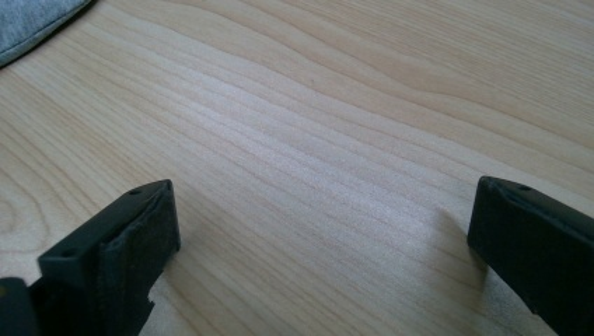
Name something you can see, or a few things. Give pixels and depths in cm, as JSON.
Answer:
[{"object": "beanie", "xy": [27, 21], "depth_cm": 13.8}]

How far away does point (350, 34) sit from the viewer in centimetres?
13.9

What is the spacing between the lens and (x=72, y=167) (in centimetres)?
11.1

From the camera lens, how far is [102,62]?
134mm

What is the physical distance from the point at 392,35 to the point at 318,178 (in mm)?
80

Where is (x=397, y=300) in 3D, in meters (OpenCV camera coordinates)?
(0.030, 0.039, 0.089)

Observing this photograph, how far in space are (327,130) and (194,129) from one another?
5.1 cm

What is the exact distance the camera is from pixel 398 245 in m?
0.096

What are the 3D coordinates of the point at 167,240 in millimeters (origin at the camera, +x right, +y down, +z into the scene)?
(-34, 19, 80)

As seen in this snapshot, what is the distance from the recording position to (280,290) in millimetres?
91

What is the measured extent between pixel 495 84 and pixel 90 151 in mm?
162

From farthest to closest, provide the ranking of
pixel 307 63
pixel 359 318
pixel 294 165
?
pixel 307 63
pixel 294 165
pixel 359 318

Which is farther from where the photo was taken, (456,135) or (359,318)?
(456,135)

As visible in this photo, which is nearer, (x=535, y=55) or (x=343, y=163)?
(x=343, y=163)

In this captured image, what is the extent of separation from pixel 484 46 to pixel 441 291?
109mm

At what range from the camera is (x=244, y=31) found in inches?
5.56

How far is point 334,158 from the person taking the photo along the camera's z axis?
110 millimetres

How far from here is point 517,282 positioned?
7.1 centimetres
